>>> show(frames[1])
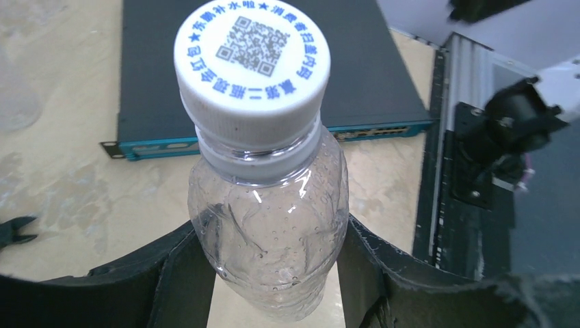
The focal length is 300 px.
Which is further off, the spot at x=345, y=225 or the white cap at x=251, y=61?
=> The spot at x=345, y=225.
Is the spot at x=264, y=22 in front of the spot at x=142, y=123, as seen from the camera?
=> Yes.
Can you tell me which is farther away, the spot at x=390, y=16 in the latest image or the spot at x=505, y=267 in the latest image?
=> The spot at x=390, y=16 in the latest image.
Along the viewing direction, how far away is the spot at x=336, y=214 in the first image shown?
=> Around 9.8 centimetres.
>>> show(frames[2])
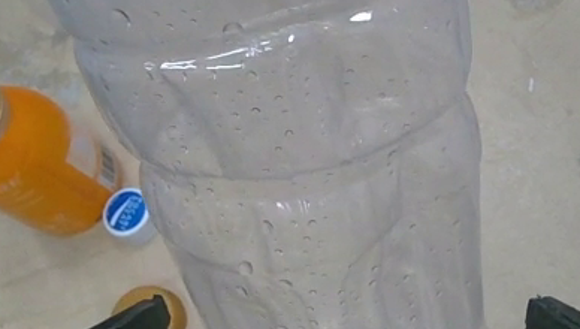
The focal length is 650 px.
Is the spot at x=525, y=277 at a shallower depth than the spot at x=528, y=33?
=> Yes.
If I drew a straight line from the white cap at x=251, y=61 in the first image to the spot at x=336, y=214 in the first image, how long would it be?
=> Around 6.0 centimetres.
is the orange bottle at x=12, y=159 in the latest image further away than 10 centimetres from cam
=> Yes.
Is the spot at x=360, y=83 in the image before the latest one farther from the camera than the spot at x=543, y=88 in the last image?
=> Yes.
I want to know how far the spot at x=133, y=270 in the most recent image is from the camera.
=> Around 38.4 centimetres.
